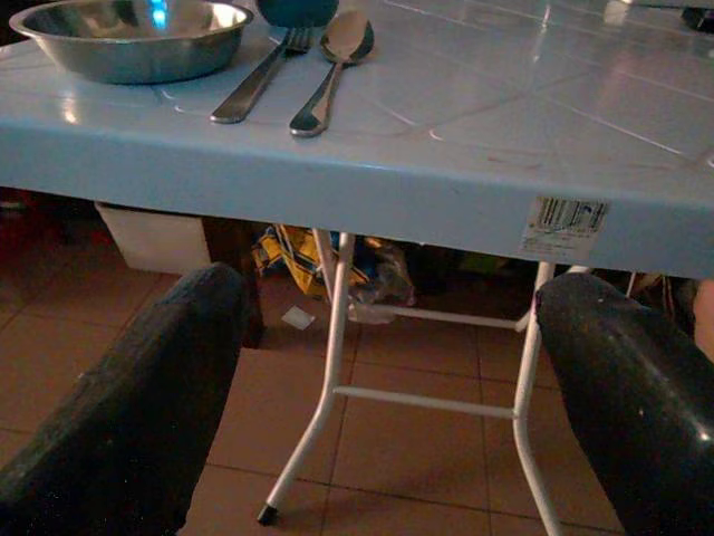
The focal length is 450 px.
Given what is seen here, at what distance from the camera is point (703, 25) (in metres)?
0.50

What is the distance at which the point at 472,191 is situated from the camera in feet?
0.69

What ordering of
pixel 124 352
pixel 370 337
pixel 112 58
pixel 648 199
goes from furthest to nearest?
pixel 370 337
pixel 112 58
pixel 648 199
pixel 124 352

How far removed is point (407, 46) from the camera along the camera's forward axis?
1.273 ft

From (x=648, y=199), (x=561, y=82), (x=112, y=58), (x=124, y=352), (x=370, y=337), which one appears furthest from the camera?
(x=370, y=337)

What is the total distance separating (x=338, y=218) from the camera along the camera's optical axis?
23.1cm

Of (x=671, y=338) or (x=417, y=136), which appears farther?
(x=417, y=136)

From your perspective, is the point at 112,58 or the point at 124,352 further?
the point at 112,58

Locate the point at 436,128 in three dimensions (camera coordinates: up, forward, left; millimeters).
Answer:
(73, 248, -44)

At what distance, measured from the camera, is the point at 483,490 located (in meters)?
0.82

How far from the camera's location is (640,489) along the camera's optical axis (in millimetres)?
66

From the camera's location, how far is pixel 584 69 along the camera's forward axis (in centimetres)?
35.7

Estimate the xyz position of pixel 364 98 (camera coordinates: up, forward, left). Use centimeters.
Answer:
(10.1, 28.0, -0.5)

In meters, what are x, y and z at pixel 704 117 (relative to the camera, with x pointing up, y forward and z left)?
(0.091, 0.285, -0.222)

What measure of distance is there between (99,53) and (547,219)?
25.8 cm

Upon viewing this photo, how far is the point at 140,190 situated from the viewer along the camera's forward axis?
0.796 ft

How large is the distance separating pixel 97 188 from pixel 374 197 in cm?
15.4

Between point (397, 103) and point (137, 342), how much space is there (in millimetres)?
242

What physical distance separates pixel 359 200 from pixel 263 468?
761 millimetres

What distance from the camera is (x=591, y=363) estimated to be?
0.08 meters

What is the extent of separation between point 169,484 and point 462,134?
221 mm

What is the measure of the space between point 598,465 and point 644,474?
0.47 inches

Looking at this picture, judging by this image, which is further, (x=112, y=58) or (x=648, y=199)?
(x=112, y=58)
